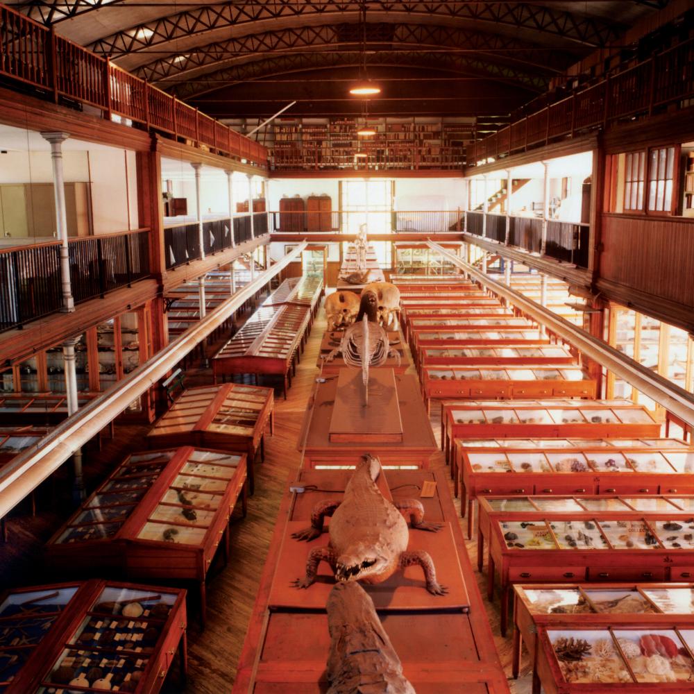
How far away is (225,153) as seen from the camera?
878 inches

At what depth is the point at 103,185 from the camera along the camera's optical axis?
14758 mm

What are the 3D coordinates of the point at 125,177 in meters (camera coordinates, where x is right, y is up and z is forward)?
(-4.61, 3.53, 14.70)

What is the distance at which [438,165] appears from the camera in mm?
31047

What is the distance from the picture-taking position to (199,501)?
8.27 m

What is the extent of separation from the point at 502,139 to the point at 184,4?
35.8ft

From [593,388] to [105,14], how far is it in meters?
18.2

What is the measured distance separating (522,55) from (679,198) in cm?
2080

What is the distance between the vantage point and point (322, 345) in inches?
462

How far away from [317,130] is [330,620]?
31614 millimetres

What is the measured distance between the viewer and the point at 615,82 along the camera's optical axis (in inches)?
502

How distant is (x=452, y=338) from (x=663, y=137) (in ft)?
23.5

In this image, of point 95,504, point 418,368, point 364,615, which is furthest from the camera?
point 418,368

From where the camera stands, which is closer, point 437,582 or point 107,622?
point 437,582

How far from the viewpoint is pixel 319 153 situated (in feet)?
107

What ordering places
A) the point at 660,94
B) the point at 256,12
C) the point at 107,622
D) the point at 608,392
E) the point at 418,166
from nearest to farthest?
the point at 107,622 < the point at 660,94 < the point at 608,392 < the point at 256,12 < the point at 418,166

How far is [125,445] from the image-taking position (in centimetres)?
1268

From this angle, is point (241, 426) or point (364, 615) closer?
point (364, 615)

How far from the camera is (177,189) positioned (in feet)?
113

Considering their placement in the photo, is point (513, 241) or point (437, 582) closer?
point (437, 582)

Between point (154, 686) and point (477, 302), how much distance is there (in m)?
17.6

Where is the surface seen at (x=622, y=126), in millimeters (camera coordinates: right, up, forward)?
(4767, 3808, 12203)

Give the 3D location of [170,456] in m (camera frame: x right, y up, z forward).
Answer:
(-2.34, -1.45, 9.34)
